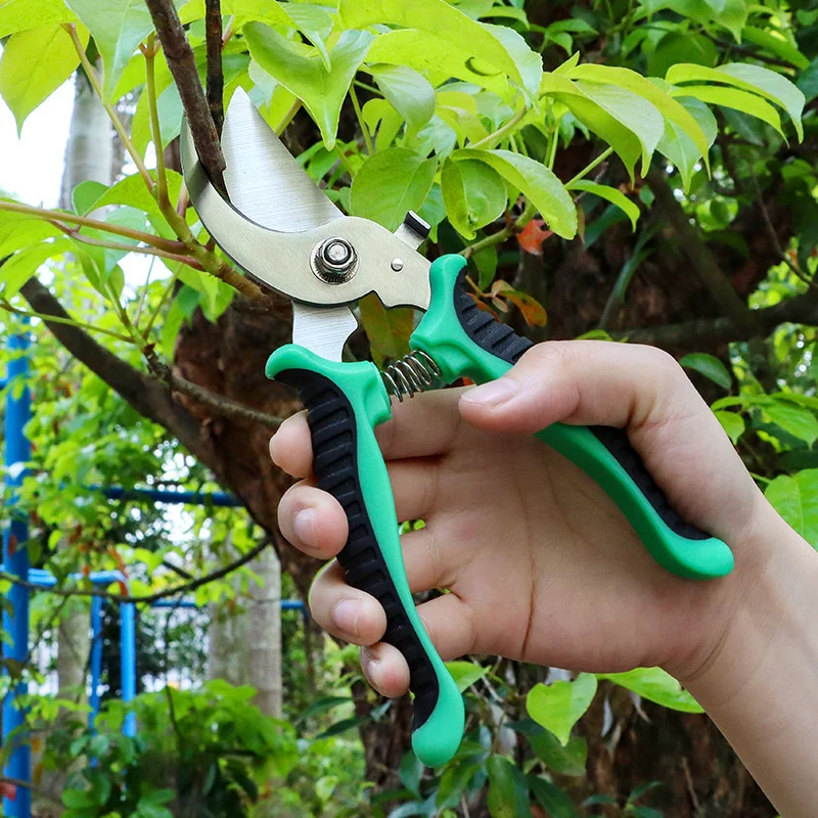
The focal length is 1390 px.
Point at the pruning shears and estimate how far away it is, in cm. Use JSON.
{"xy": [360, 392], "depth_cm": 39.8}
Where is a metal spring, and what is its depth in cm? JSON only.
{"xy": [410, 374], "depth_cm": 41.2}
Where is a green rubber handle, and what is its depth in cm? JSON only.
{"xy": [373, 526], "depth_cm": 38.8}
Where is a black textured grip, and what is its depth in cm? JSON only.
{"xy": [362, 535], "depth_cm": 38.7}
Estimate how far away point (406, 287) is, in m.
0.42
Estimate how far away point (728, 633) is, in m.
0.45
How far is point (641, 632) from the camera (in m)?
0.45
